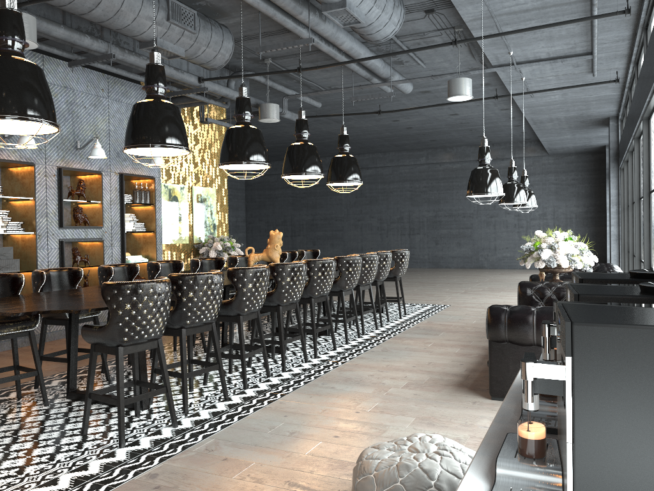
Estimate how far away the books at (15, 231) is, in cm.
723.4
